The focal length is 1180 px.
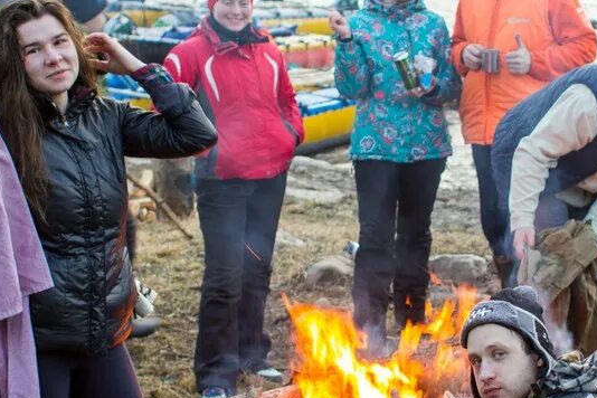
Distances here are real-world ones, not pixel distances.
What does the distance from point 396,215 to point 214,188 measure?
1049mm

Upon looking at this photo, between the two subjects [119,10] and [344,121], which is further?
[119,10]

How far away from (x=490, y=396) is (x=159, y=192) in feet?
22.0

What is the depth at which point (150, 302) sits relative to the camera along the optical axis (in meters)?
3.90

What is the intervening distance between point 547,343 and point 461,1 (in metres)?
3.61

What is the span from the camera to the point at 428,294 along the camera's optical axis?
6.23m

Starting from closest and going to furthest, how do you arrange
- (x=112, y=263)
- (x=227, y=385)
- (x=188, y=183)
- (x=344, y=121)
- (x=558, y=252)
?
(x=112, y=263)
(x=558, y=252)
(x=227, y=385)
(x=188, y=183)
(x=344, y=121)

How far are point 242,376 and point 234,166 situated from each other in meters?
1.05

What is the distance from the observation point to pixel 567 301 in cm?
469

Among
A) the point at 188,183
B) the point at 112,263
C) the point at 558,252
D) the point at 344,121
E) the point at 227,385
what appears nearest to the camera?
the point at 112,263

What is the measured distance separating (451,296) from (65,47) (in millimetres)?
3395

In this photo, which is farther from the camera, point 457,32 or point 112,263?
point 457,32

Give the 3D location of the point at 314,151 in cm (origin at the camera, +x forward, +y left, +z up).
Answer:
(1195, -17, 48)

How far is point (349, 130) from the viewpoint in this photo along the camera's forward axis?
1261 centimetres

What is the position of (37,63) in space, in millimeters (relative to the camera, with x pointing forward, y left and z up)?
(3227, 692, 362)

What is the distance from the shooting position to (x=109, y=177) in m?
3.34

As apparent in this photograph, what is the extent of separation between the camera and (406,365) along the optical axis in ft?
16.1

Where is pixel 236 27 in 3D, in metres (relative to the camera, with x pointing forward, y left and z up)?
(5.43, 0.28, 0.78)

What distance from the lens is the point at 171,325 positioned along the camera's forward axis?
6.56 meters

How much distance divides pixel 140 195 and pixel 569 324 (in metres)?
5.19

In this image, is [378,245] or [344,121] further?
[344,121]

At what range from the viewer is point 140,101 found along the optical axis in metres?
10.3

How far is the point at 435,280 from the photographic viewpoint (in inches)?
246
